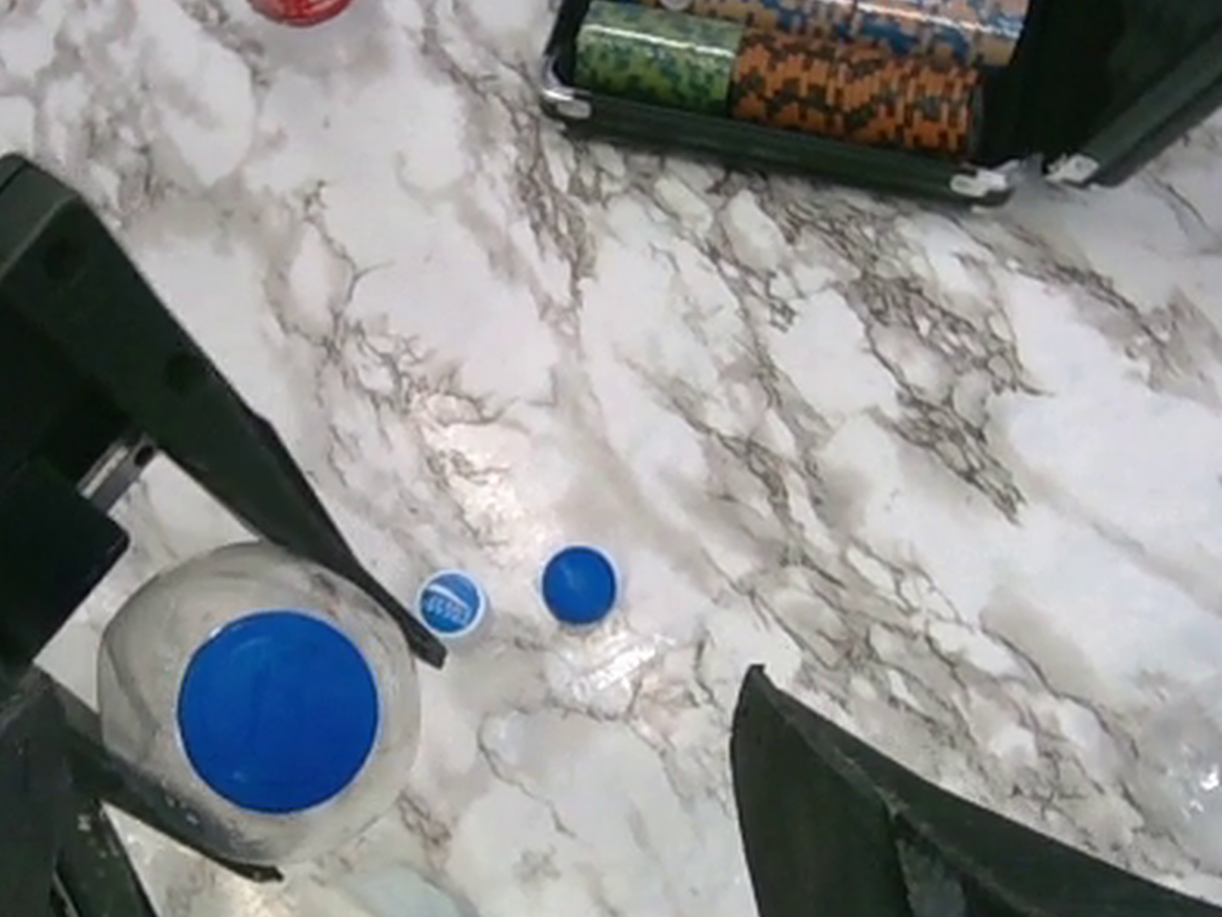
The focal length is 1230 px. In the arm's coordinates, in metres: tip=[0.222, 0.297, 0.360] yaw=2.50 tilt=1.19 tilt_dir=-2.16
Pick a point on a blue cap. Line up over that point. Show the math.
Blue cap: pixel (275, 712)
Spot straight below the gripper: (543, 875)
Error right in the image ≈ -0.023 m
Error up in the image ≈ 0.005 m
Image right, in the arm's axes = (cos(yaw), sin(yaw)) = (cos(2.50), sin(2.50)) = (-0.801, 0.598)
Image up, in the arm's axes = (-sin(yaw), cos(yaw)) = (-0.598, -0.801)
Move = error right × image right + error up × image up = -0.023 × (-0.801, 0.598) + 0.005 × (-0.598, -0.801) = (0.015, -0.018) m
Target = tip + move = (0.222, 0.297) + (0.015, -0.018) = (0.237, 0.279) m
Length of the move = √(0.015² + (-0.018)²) = 0.023 m
Already lined up (within 0.02 m)? 0.023 ≥ 0.02, so no
